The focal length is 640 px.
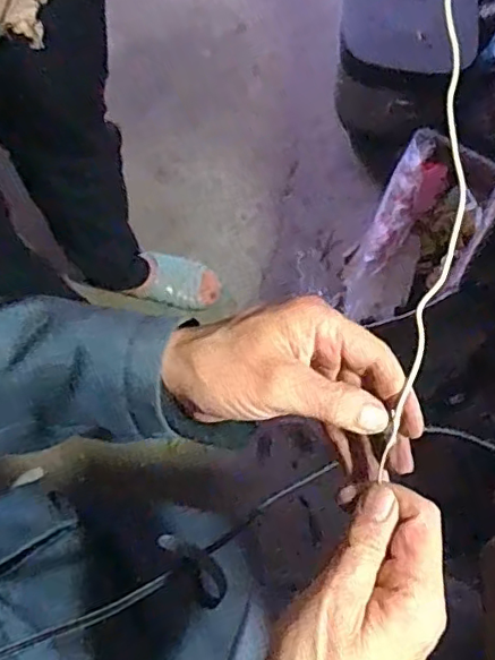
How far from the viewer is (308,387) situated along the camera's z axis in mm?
324

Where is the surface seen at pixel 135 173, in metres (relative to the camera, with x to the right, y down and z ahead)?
(-0.201, -0.306, 1.253)

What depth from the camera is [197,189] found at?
4.155 ft

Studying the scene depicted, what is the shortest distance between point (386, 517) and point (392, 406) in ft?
0.187

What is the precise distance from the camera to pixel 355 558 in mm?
301

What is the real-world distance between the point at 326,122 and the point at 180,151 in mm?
301

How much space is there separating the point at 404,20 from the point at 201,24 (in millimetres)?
495

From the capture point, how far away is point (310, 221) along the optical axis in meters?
1.248

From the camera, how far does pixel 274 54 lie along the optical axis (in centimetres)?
138.9

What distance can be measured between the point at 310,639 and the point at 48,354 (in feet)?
0.645

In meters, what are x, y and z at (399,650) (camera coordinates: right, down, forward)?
(0.069, 0.139, 0.280)

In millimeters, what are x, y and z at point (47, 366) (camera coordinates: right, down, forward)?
(-103, 17, 364)

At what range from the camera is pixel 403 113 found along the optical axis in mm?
1183

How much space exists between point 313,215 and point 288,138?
180 mm

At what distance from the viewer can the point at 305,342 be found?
1.102 ft

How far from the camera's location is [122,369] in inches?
13.91

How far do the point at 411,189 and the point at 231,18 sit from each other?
0.697 meters

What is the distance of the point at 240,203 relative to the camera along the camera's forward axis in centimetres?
126.5
